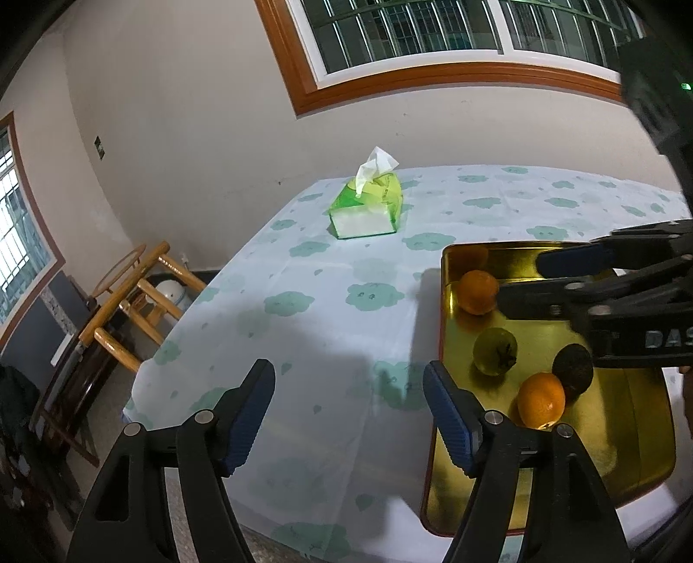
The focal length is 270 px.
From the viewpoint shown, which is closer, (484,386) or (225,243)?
(484,386)

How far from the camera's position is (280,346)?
27.2 centimetres

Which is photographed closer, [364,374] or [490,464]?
[490,464]

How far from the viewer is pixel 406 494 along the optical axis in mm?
136

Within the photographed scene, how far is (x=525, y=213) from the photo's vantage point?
335 millimetres

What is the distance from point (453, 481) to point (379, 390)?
9.5 cm

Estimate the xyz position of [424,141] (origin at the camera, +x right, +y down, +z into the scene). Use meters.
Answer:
(0.240, -0.478, 0.719)

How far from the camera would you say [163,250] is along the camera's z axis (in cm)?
65.9

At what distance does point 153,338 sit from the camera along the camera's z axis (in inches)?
22.48

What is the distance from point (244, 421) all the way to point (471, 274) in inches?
8.54

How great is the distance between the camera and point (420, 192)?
1.556ft

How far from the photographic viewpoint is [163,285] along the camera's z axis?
1.275m

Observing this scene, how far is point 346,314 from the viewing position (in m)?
0.281

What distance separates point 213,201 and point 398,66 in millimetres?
1070

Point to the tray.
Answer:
(446, 331)

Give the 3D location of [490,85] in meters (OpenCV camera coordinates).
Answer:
(0.414, -0.606, 0.516)

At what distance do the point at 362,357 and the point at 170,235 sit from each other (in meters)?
1.888
